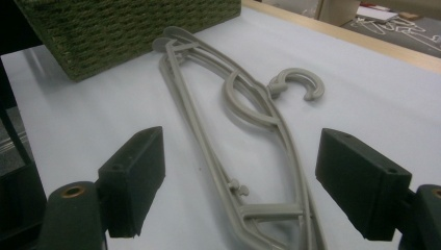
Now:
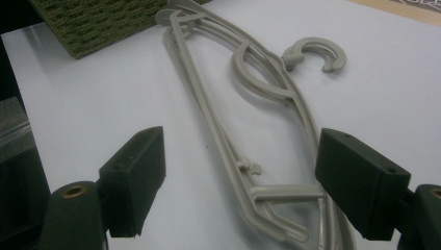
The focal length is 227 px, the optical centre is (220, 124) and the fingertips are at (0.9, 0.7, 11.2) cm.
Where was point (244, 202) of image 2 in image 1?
[234, 219]
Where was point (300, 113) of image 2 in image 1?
[284, 138]
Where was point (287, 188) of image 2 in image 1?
[272, 206]
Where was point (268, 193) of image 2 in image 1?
[255, 211]
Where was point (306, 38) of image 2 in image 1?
[289, 68]
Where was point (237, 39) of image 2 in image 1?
[228, 67]
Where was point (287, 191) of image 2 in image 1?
[272, 209]
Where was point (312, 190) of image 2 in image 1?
[293, 208]
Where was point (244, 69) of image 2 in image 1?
[234, 96]
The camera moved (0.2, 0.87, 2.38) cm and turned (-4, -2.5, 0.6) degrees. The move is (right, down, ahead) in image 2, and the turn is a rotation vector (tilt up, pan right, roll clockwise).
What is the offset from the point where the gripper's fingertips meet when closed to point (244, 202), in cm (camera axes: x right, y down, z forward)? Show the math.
Same point in image 1: (234, 219)
Lens distortion: small
With the camera's turn undone = (234, 219) rotated by (4, 2.5, -0.6) degrees = (244, 201)
Parallax in y = 201 - 202 = -1 px, too small to triangulate
Estimated depth: about 17.5 cm
Right of the camera = (x - centre x) * depth / focal length = (244 - 220) * 17.5 / 227 = 1.9 cm
Down from the camera = (y - centre y) * depth / focal length = (202 - 124) * 17.5 / 227 = 6.0 cm
From the fingertips = (right, down, depth) - fingertips = (1.9, 6.0, 17.5) - (0.9, 0.7, 11.2) = (1.0, 5.3, 6.3) cm
Would the fingertips close on that exact spot? no
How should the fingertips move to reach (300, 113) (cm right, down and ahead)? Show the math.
Same point in image 1: (284, 138)
Lens distortion: small
With the camera's turn undone = (284, 138) rotated by (4, 2.5, -0.6) degrees = (295, 121)
Parallax in y = 121 - 113 = 8 px, too small to triangulate
Estimated depth: about 22.3 cm
Right of the camera: about 8.0 cm
Down from the camera: about -1.2 cm
From the fingertips = (right, down, depth) - fingertips = (8.0, -1.2, 22.3) - (0.9, 0.7, 11.2) = (7.1, -1.9, 11.1) cm
Would the fingertips close on that exact spot? no
